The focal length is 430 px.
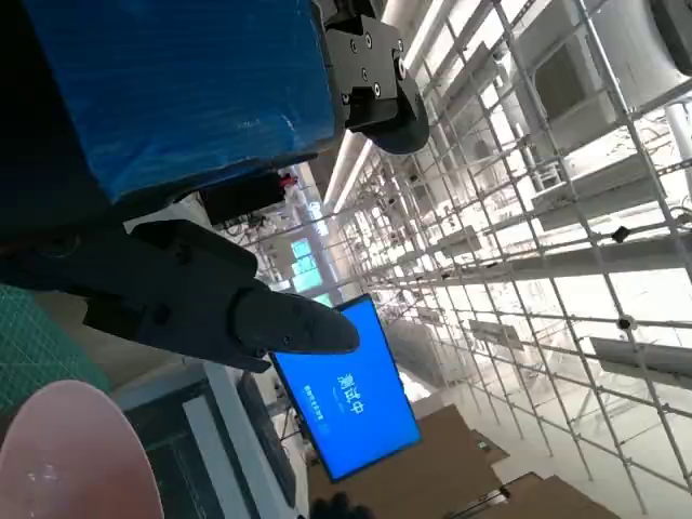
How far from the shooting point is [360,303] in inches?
51.13

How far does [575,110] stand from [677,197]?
2.674 feet

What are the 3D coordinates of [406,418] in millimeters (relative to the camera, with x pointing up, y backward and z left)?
(-491, -1327, -192)

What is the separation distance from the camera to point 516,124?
3351 millimetres

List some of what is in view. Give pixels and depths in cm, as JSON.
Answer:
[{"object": "blue screen", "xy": [351, 395], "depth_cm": 128.3}]

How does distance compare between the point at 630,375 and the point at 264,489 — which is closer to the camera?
the point at 264,489

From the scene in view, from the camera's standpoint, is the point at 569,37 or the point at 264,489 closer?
the point at 264,489

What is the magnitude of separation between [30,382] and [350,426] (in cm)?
101.8

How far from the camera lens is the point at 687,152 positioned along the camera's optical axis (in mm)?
2220

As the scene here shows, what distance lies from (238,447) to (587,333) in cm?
329.1

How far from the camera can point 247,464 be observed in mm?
1079

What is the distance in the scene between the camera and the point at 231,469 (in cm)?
108.1

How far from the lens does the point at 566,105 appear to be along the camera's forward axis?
278.6 centimetres

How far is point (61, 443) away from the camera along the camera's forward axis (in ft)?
1.100

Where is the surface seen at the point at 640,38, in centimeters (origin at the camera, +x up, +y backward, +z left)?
(119.1, -223.5, -157.4)

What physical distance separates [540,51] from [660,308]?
1875 millimetres

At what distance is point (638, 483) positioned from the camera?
3304 mm

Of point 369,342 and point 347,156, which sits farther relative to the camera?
point 347,156
